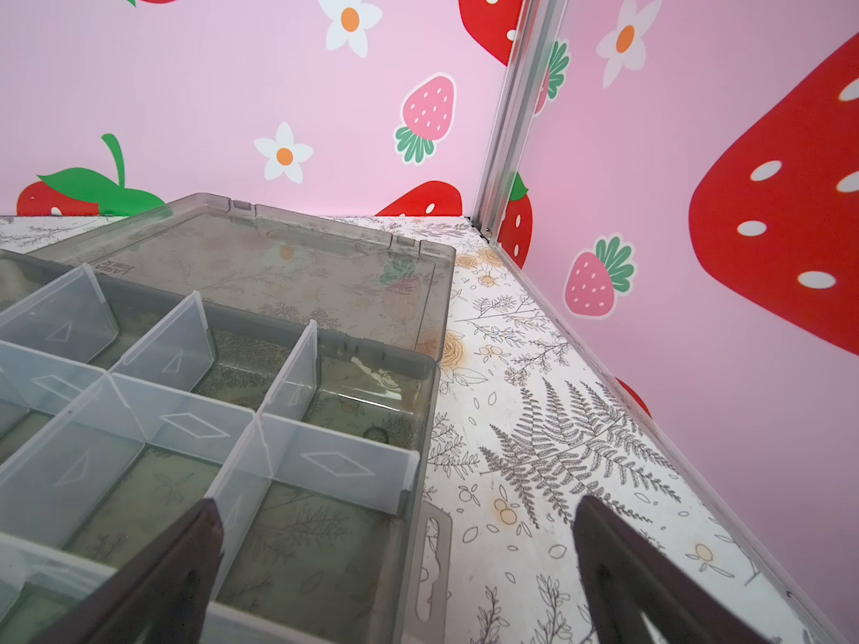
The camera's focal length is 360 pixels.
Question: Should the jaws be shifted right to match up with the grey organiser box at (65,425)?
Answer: no

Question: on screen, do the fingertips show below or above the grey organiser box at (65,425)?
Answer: below

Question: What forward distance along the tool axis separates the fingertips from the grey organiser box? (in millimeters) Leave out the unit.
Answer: 50

